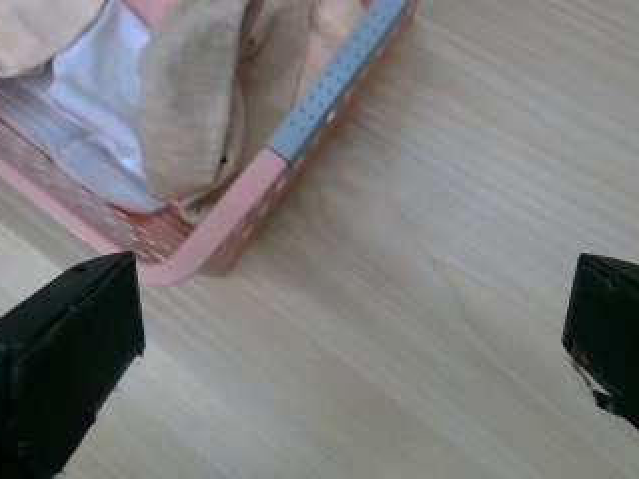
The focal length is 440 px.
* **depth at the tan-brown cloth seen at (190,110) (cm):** 19
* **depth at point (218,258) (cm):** 20
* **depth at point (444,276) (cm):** 23
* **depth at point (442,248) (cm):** 23
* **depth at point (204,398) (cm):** 22
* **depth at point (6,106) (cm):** 25
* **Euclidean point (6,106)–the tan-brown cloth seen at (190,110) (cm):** 14
